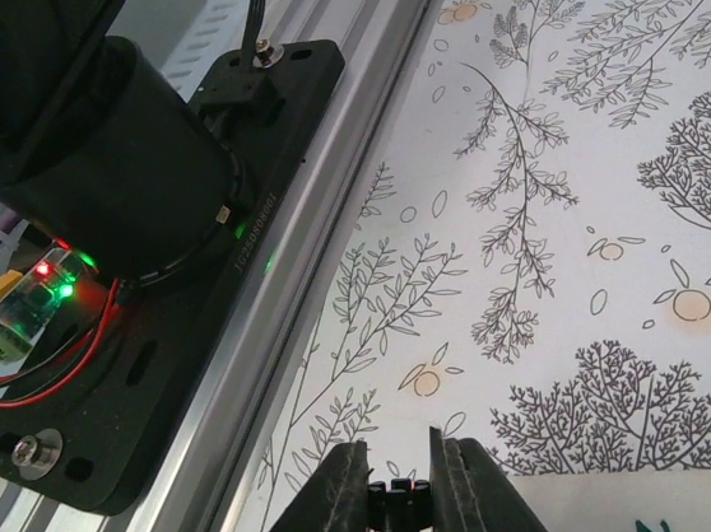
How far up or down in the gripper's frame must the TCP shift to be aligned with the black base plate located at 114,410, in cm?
down: 3.8 cm
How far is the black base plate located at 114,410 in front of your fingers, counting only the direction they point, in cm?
approx. 6.1 cm
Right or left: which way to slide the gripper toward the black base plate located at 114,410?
left
